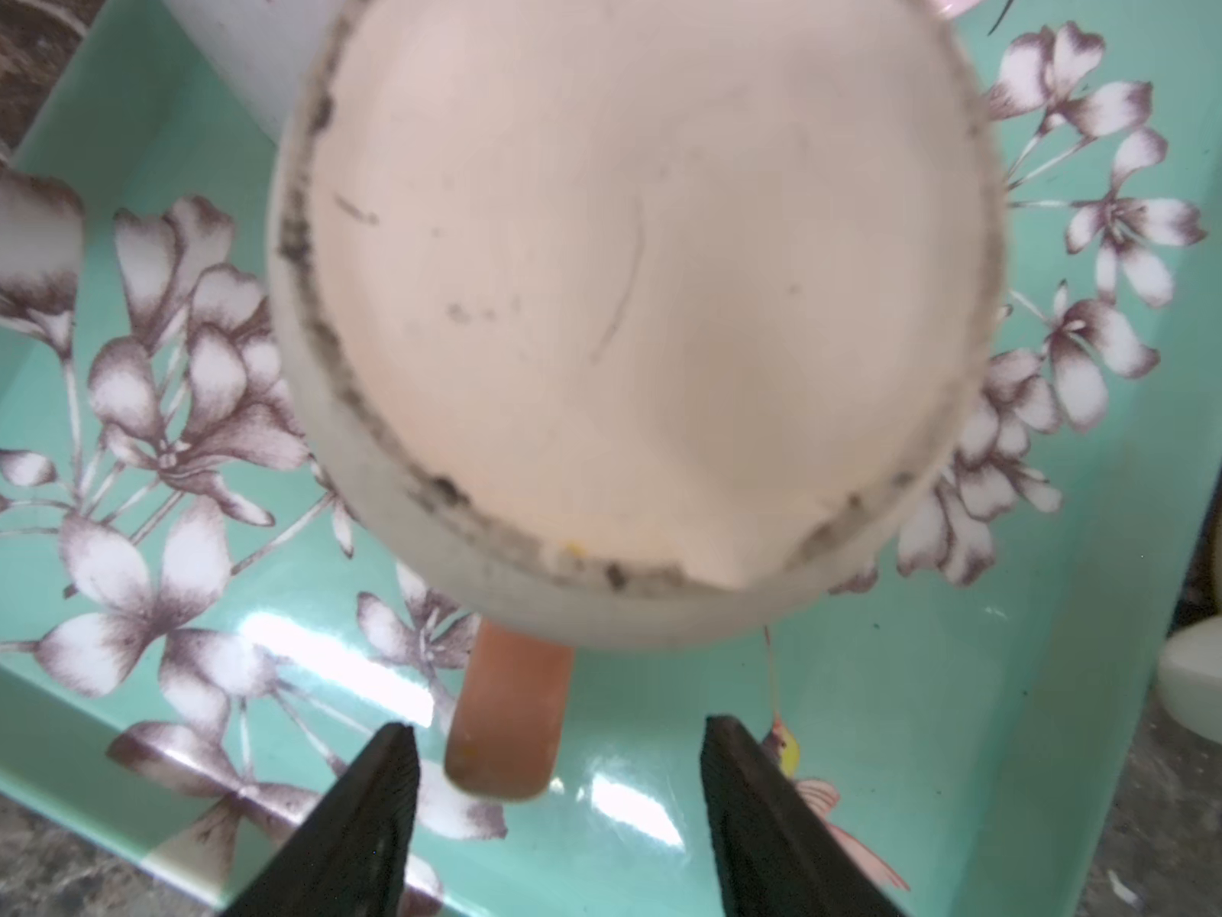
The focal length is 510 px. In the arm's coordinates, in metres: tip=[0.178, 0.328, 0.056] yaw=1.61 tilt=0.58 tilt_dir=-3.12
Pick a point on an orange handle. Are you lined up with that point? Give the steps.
Orange handle: at (503, 743)
Going straight down, the gripper lands at: (562, 748)
Offset right in the picture ≈ -0.010 m
Offset up in the picture ≈ 0.006 m
Picture right, in the arm's axes = (cos(yaw), sin(yaw)) = (cos(1.61), sin(1.61)) = (-0.039, 0.999)
Picture up, in the arm's axes = (-sin(yaw), cos(yaw)) = (-0.999, -0.039)
Move = offset right · picture right + offset up · picture up = -0.010 · (-0.039, 0.999) + 0.006 · (-0.999, -0.039) = (-0.006, -0.010) m
Goal = tip + move = (0.178, 0.328) + (-0.006, -0.010) = (0.172, 0.318) m
Length of the move = √((-0.006)² + (-0.010)²) = 0.012 m
Lined up (within 0.02 m)? 0.012 < 0.02, so yes
